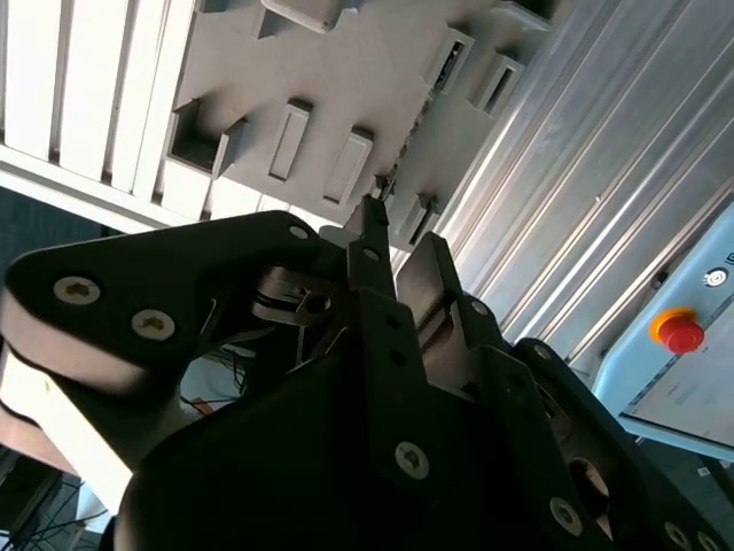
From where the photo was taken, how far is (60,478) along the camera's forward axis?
6.252ft

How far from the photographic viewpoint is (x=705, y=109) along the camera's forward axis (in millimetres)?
317

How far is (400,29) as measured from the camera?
288 mm

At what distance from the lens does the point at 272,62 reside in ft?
0.980

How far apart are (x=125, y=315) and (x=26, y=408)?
0.078 ft

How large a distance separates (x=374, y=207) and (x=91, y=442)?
10.7 centimetres

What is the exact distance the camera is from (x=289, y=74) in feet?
0.992

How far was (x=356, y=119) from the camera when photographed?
31.7cm

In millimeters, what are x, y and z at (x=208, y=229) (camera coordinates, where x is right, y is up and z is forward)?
(-35, 9, 100)

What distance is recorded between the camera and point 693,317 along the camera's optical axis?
1.190 feet

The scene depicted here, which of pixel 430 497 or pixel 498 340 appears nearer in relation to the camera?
pixel 430 497

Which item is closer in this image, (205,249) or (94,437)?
(94,437)

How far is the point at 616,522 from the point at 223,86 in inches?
12.48

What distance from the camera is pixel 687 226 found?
1.188 ft

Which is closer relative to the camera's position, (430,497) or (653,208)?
(430,497)

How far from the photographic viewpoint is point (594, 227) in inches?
14.34

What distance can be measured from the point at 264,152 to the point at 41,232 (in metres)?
1.310

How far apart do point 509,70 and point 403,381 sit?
261mm

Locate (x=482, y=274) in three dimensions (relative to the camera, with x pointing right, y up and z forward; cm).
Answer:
(10.0, -0.3, 39.2)

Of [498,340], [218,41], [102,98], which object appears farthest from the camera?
[102,98]

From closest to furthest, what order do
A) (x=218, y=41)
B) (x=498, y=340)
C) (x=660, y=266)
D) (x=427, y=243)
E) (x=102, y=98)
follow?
(x=498, y=340) → (x=427, y=243) → (x=218, y=41) → (x=102, y=98) → (x=660, y=266)

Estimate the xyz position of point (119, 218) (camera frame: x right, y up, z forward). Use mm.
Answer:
(-201, 44, 370)

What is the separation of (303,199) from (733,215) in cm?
31.5
